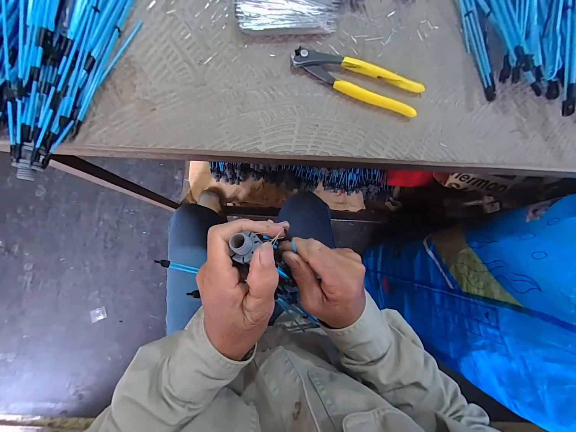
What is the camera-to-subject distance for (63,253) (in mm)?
980

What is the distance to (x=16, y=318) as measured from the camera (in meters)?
0.943

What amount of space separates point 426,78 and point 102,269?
1.207 metres

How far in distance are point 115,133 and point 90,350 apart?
1.045m

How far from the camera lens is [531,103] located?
0.315 m

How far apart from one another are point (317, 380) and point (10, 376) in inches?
52.25

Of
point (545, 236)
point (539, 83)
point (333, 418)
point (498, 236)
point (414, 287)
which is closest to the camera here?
point (333, 418)

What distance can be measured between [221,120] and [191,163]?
657 millimetres

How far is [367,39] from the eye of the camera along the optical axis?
1.070 ft

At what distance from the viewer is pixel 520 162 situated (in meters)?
0.301

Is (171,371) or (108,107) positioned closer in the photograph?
(171,371)

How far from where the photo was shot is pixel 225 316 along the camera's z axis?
182mm

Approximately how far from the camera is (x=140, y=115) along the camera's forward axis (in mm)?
298

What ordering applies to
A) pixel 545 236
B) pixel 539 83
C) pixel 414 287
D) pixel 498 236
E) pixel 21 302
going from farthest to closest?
1. pixel 21 302
2. pixel 414 287
3. pixel 498 236
4. pixel 545 236
5. pixel 539 83

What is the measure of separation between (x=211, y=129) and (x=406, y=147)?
238 millimetres

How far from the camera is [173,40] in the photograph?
317 millimetres

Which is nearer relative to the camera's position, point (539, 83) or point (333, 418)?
point (333, 418)

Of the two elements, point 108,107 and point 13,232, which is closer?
point 108,107

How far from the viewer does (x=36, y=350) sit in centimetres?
91.8

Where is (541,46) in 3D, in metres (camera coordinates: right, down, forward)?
(0.293, -0.195, 0.286)

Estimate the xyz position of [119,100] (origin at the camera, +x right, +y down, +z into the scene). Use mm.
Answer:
(-205, -140, 301)

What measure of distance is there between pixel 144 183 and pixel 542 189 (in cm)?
125.0

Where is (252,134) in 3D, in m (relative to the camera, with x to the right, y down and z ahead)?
(-0.043, -0.099, 0.301)
